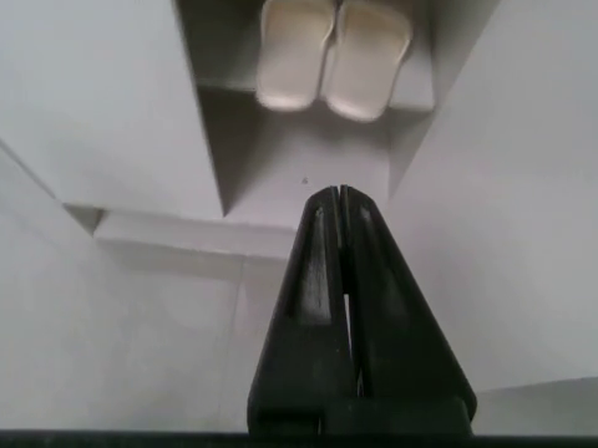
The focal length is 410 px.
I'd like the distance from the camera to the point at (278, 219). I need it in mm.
641 mm
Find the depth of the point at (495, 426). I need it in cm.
62.4 cm
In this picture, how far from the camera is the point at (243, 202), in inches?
25.6 in
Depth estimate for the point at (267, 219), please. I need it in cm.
64.3 cm
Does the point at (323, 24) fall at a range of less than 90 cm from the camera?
yes
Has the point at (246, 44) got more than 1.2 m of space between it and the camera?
no
